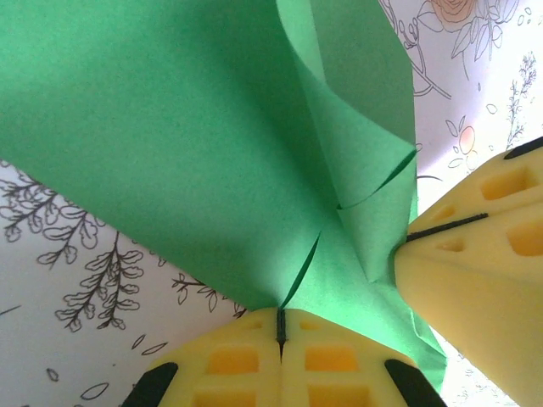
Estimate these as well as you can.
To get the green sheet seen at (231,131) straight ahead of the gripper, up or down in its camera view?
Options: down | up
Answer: up
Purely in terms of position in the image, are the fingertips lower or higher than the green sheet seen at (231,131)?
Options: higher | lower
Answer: lower
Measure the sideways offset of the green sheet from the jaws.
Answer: Left 1.3 cm
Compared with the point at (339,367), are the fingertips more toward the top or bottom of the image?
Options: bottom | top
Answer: top
